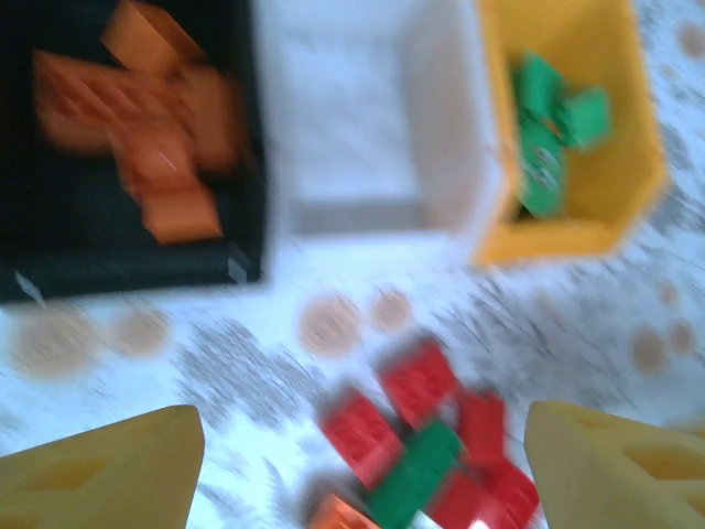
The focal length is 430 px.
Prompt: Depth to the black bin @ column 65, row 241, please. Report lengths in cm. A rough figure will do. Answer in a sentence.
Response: The camera sees the black bin @ column 65, row 241 at a depth of 23 centimeters.

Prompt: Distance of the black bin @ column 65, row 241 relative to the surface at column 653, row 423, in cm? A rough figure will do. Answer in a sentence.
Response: The direct distance between the surface at column 653, row 423 and the black bin @ column 65, row 241 works out to 42 centimeters.

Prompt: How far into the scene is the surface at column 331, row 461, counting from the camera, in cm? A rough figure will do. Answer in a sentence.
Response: The surface at column 331, row 461 has a depth from the camera of 25 centimeters.

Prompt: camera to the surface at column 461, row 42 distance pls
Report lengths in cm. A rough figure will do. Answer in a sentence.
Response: The surface at column 461, row 42 sits 23 centimeters from the camera.

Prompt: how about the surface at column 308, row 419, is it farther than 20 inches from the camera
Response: Nope

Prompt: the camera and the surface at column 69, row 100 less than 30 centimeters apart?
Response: Yep

